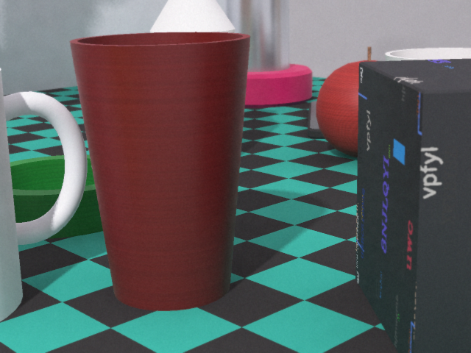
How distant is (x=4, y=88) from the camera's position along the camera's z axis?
0.95 metres

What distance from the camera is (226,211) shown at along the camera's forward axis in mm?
318

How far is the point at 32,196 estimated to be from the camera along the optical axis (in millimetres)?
406

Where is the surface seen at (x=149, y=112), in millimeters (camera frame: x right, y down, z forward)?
(-32, -24, 289)

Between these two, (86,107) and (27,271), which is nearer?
(86,107)

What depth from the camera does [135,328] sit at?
0.30 metres

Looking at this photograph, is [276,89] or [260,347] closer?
[260,347]

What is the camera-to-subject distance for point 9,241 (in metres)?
0.32

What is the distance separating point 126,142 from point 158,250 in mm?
46

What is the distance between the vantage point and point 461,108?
23.7 centimetres

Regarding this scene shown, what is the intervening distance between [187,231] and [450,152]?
11.2 centimetres

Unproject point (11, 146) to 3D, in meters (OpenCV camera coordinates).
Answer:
(-0.186, -0.025, 0.647)

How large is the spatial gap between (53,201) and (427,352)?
223 mm

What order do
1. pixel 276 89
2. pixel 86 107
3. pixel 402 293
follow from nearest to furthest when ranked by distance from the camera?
pixel 402 293 < pixel 86 107 < pixel 276 89

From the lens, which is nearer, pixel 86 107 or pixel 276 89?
pixel 86 107

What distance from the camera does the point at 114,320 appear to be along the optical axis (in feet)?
1.02

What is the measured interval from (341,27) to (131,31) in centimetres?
282.8

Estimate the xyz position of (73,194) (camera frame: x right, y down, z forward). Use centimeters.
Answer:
(-7.3, 0.8, 35.1)

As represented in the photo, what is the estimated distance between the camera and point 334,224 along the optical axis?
424 millimetres

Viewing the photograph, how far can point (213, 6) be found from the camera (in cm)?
55.1

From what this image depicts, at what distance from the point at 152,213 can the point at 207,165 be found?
28 millimetres

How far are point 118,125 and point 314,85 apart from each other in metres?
0.69

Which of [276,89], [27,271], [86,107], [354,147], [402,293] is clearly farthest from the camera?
[276,89]
